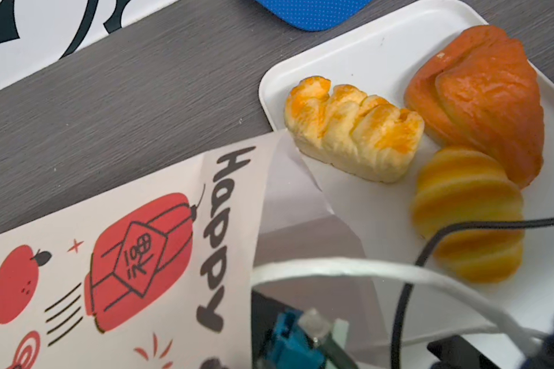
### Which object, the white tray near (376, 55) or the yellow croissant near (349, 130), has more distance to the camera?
white tray

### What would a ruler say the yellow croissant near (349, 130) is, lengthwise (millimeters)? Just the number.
106

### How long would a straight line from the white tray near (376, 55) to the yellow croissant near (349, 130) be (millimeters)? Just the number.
121

